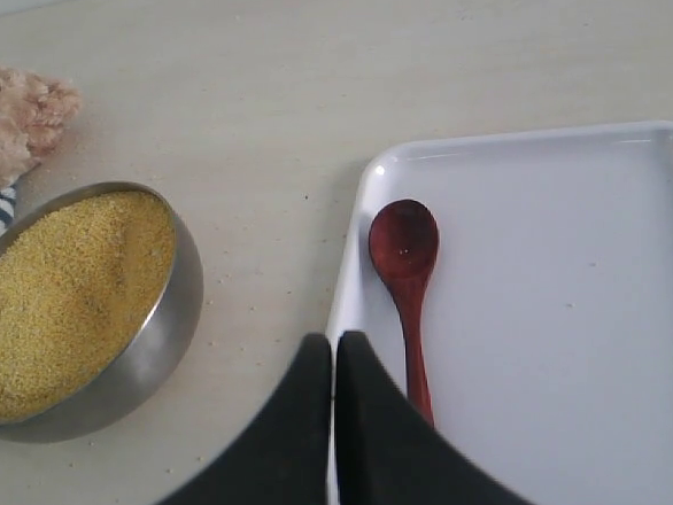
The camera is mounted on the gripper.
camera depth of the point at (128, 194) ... 0.341 m.
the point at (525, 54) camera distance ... 0.401 m.
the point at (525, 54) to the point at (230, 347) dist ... 0.287 m.
